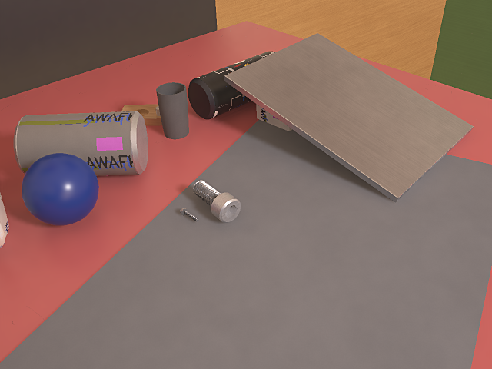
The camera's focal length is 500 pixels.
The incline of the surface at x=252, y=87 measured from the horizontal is 16 degrees.
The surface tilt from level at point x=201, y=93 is 89 degrees.
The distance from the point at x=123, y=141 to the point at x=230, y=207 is 0.13 m.
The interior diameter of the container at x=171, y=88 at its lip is 0.03 m.
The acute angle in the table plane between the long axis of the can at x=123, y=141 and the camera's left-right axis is 1 degree.
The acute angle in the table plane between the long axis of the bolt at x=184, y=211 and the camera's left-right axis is 44 degrees.
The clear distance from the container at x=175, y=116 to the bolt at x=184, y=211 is 0.14 m.
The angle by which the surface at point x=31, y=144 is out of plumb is 34 degrees.
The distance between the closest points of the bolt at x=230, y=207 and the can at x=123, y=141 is 0.06 m.
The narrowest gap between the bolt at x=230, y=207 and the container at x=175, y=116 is 0.12 m.
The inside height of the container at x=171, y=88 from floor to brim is 0.06 m.
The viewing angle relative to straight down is 54 degrees.
